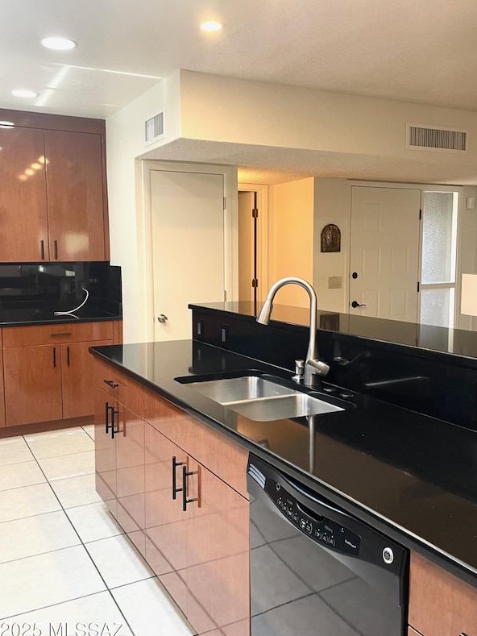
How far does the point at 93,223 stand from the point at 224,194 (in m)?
1.12

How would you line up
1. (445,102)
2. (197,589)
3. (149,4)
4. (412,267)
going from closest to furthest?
1. (197,589)
2. (149,4)
3. (445,102)
4. (412,267)

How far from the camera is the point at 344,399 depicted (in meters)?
2.09

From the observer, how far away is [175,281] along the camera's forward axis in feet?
14.8

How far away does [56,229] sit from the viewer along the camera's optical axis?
15.4 feet

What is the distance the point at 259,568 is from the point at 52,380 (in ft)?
10.9

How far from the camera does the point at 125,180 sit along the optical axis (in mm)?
4455

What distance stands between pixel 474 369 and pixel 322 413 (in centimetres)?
58

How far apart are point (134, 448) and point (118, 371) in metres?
0.38

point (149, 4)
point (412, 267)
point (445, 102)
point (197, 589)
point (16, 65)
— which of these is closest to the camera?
point (197, 589)

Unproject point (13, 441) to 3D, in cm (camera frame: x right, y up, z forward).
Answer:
(-170, -93, 446)

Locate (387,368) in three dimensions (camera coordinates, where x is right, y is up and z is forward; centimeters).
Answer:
(51, -17, 202)

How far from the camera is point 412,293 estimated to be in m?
6.13

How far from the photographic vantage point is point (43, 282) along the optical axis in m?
5.05

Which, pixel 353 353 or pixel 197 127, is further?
pixel 197 127

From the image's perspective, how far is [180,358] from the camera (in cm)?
297

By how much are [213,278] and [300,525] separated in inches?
132

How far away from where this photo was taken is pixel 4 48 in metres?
3.08

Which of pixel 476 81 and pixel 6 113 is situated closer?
pixel 476 81

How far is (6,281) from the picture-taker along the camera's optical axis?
4.89m

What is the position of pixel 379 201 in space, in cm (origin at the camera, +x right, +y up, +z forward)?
(139, 114, 581)

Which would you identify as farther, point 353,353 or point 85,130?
point 85,130

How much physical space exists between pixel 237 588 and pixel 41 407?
3187 mm
